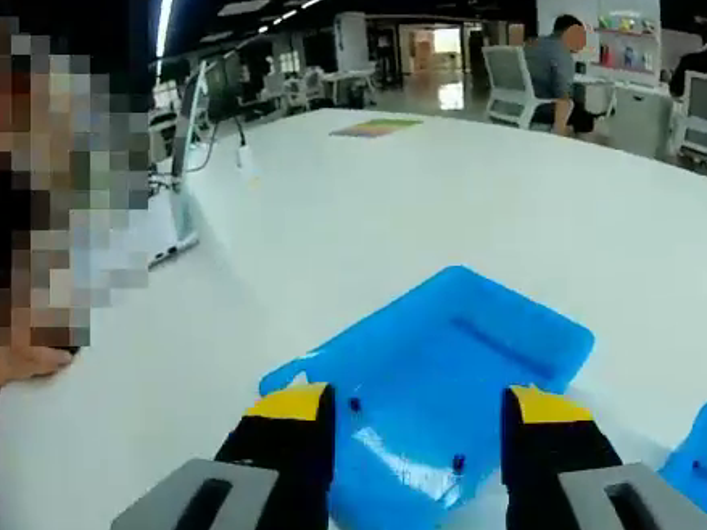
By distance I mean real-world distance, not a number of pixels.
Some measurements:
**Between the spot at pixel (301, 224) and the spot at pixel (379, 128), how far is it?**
around 21.9 inches

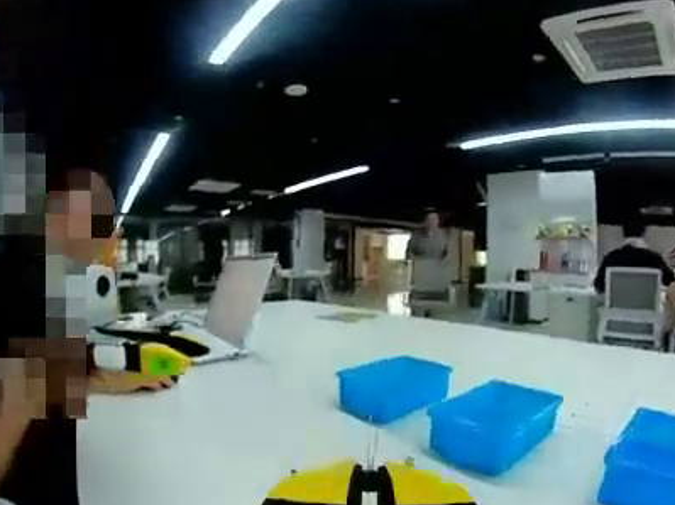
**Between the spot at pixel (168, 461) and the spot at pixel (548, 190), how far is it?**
around 174.0 inches

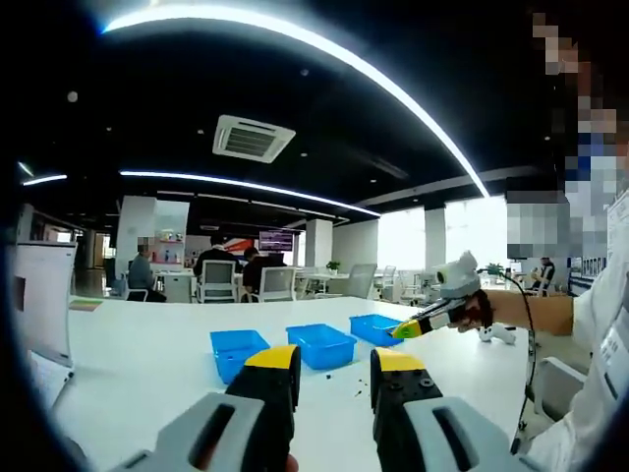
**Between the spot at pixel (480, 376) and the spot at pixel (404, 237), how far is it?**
around 196.4 inches

